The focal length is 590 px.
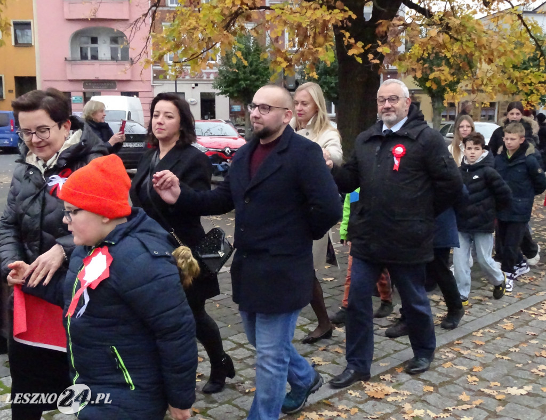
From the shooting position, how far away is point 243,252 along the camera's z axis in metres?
3.29

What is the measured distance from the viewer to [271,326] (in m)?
3.22

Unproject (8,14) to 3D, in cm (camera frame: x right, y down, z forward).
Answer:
(-1700, -1259, 3819)

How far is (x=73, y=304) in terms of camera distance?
234 centimetres

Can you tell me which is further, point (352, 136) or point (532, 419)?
point (352, 136)

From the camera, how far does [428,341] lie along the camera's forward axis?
4410 millimetres

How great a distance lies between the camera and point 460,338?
5156 mm

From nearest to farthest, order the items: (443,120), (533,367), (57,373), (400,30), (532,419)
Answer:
(57,373), (532,419), (533,367), (400,30), (443,120)

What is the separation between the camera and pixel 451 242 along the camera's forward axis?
549cm

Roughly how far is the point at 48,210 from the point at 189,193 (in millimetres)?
826

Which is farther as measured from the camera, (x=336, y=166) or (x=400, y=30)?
(x=400, y=30)

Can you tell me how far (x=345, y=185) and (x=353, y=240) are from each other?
0.41 m

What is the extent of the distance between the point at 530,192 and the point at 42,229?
5.73m

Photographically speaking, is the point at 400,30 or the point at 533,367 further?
the point at 400,30

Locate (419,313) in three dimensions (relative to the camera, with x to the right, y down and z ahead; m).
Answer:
(1.07, 0.75, 4.31)

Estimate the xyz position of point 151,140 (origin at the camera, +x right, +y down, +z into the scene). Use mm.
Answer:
(-789, -451, 3852)

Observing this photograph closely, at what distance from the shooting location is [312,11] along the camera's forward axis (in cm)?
767

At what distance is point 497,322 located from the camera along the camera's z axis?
5637 mm

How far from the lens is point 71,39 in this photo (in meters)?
38.7

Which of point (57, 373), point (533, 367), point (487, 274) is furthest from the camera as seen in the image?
point (487, 274)

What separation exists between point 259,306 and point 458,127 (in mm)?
4172

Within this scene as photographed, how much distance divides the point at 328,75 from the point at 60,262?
32345mm

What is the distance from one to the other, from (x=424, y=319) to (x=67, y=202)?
291 centimetres
